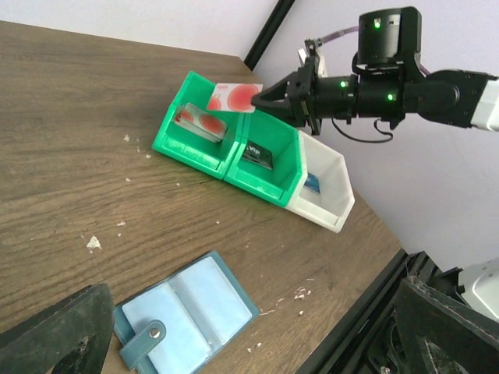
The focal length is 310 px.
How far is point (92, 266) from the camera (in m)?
0.34
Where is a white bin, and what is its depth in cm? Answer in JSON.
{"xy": [328, 208], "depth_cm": 61.0}
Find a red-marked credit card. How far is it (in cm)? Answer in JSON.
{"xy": [229, 97], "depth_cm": 48.9}
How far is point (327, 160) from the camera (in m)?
0.66
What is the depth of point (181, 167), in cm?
50.3
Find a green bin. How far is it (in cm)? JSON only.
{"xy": [175, 142], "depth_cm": 47.3}
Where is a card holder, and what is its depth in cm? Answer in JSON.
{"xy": [172, 327], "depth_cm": 32.8}
